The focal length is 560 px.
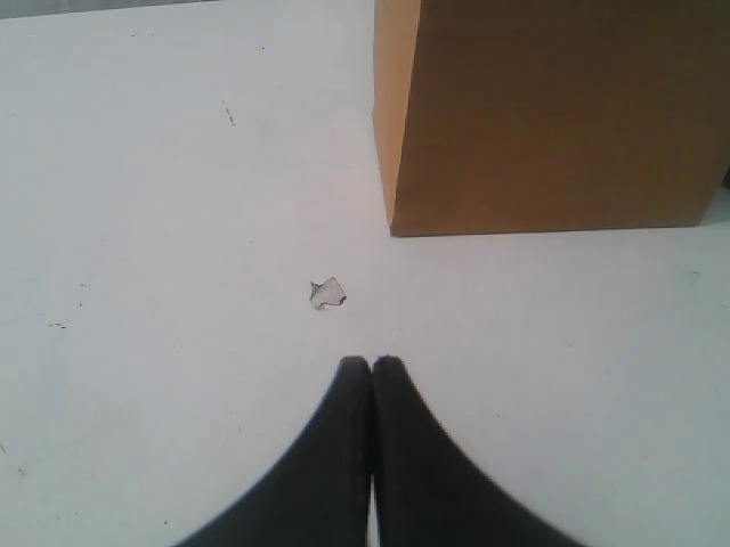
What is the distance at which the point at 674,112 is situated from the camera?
30.7 centimetres

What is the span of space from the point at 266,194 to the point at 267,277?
0.089m

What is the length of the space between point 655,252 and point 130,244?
34.4 centimetres

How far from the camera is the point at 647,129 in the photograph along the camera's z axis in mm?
315

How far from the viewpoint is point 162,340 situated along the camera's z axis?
0.311m

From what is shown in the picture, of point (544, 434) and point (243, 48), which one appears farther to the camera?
point (243, 48)

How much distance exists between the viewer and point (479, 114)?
0.986 ft

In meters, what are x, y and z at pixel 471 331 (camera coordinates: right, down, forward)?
(0.062, 0.047, 0.318)

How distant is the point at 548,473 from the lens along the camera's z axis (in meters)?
0.256

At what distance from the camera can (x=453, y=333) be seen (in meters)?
0.317

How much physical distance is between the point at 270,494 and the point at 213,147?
42.5 centimetres

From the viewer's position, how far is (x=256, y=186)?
16.64 inches

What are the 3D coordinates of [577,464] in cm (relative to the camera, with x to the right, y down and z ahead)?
(9.8, 9.9, 26.0)

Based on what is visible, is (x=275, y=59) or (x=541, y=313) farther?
(x=275, y=59)

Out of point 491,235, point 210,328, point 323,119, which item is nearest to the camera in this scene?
point 210,328

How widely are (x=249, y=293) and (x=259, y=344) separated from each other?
41 mm

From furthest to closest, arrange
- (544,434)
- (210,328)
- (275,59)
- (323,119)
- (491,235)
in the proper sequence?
1. (275,59)
2. (323,119)
3. (491,235)
4. (210,328)
5. (544,434)

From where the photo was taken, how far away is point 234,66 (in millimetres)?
586

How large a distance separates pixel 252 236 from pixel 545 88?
0.670 feet

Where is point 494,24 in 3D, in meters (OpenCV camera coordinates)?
(0.061, -0.104, 0.263)

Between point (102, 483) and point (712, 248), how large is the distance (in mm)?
383

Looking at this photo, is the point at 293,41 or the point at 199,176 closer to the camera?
the point at 199,176

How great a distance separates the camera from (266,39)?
0.643m
